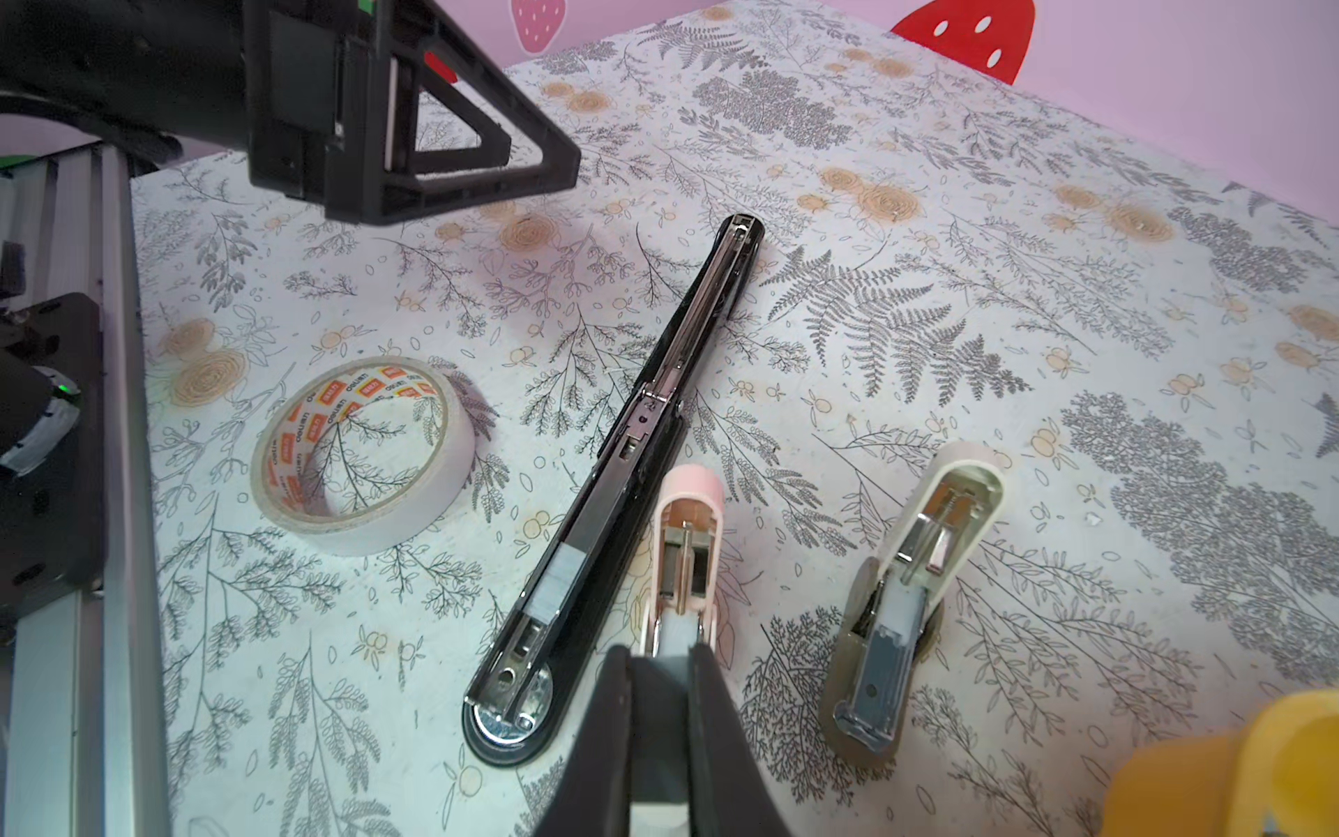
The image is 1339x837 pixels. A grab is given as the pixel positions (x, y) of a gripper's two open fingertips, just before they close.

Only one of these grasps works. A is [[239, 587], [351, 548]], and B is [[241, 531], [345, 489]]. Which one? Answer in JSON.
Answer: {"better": "B", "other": "finger_hits_object"}

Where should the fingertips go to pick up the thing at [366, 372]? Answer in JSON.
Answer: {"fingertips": [[266, 550], [331, 496]]}

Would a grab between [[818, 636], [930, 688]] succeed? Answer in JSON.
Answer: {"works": true}

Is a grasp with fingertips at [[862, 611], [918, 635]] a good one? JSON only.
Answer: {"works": false, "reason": "too_narrow"}

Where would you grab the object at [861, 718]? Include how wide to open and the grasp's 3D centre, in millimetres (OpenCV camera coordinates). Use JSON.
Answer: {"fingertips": [[826, 590], [958, 658]], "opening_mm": 50, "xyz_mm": [87, 78, 179]}

